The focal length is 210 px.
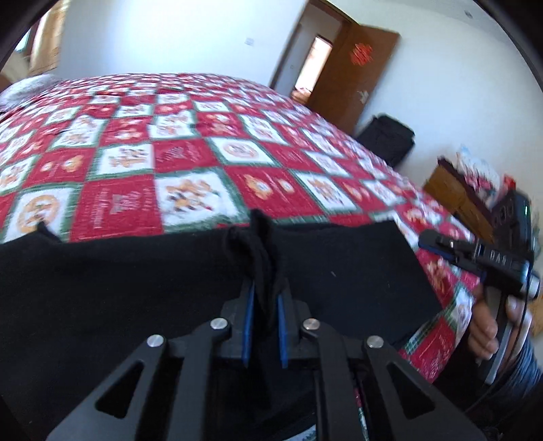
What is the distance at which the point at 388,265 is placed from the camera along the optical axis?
0.602 ft

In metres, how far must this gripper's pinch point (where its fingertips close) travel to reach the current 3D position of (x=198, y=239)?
0.06

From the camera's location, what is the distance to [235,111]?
444mm

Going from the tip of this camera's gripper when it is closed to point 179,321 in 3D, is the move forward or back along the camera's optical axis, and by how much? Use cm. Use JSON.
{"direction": "back", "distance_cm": 2.8}

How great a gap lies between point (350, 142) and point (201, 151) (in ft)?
2.03

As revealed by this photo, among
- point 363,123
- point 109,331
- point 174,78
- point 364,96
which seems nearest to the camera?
point 109,331

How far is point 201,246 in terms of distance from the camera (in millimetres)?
138

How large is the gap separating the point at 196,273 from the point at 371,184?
1.380 ft

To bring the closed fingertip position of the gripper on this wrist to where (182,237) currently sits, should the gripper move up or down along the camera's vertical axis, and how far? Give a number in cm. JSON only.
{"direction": "up", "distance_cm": 3.1}

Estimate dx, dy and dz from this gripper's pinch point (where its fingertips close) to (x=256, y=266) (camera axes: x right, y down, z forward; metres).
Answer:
(-0.005, -0.015, -0.013)

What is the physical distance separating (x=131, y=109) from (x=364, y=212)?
52.0 centimetres

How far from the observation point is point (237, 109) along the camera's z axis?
0.46 metres

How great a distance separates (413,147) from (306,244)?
2302mm

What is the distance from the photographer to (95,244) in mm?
104

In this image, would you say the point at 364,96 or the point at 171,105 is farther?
the point at 364,96

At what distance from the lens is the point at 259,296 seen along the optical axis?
0.11 m

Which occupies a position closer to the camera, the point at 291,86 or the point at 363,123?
the point at 363,123

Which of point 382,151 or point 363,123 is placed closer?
point 382,151

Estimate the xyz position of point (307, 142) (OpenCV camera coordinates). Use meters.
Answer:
(0.104, -0.216, 0.468)

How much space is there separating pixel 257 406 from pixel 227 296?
0.07 m

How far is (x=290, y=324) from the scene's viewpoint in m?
0.08

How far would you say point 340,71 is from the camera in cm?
201.6

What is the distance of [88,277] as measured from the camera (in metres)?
0.09

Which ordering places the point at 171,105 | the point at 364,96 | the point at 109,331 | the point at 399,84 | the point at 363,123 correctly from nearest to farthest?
the point at 109,331, the point at 171,105, the point at 399,84, the point at 364,96, the point at 363,123

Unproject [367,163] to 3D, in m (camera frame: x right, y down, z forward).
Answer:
(0.294, -0.194, 0.520)

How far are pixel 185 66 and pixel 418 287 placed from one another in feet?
7.93

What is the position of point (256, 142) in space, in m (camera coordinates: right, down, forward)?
(-0.015, -0.155, 0.339)
